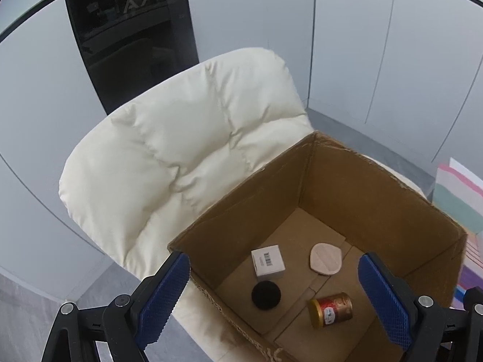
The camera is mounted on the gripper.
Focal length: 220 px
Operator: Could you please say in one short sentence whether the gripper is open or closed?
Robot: The gripper is open.
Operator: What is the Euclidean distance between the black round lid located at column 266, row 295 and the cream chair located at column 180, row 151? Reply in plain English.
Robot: Straight-line distance, the black round lid located at column 266, row 295 to the cream chair located at column 180, row 151: 0.300 meters.
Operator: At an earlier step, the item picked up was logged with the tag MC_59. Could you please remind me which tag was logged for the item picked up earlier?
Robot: The tag was MC_59
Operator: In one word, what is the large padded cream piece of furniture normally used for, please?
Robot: Sitting
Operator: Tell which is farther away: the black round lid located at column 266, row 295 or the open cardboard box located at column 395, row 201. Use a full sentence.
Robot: Between the black round lid located at column 266, row 295 and the open cardboard box located at column 395, row 201, the object deeper in the scene is the black round lid.
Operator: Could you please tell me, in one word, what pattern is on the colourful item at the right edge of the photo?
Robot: Stripes
